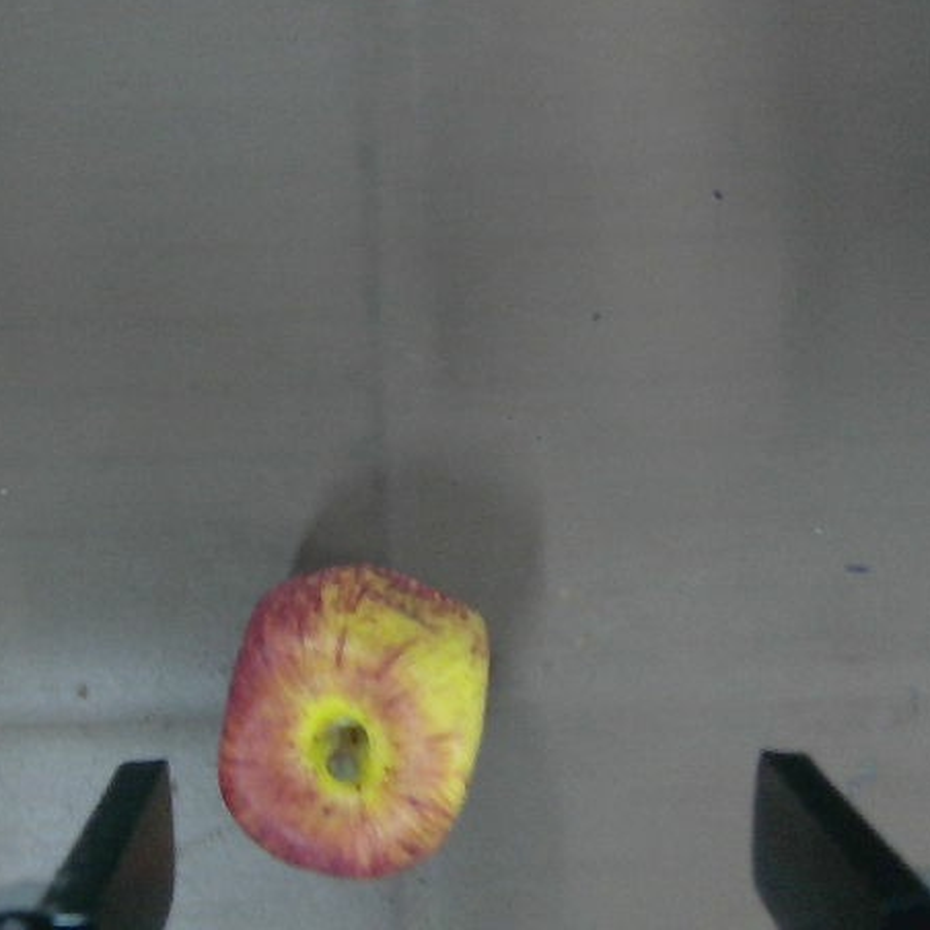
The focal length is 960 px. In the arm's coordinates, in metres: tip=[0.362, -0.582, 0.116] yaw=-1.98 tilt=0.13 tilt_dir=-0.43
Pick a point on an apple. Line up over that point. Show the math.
Apple: at (352, 725)
Going straight down, the gripper lands at: (444, 715)
Error right in the picture ≈ -0.020 m
Error up in the picture ≈ -0.003 m
Picture right, in the arm's axes = (cos(yaw), sin(yaw)) = (cos(-1.98), sin(-1.98)) = (-0.398, -0.917)
Picture up, in the arm's axes = (-sin(yaw), cos(yaw)) = (0.917, -0.398)
Move = error right · picture right + error up · picture up = -0.020 · (-0.398, -0.917) + (-0.003) · (0.917, -0.398) = (0.005, 0.020) m
Target = tip + move = (0.362, -0.582) + (0.005, 0.020) = (0.367, -0.562) m
Length of the move = √(0.005² + 0.020²) = 0.021 m
Already lined up (within 0.02 m)? 0.021 ≥ 0.02, so no
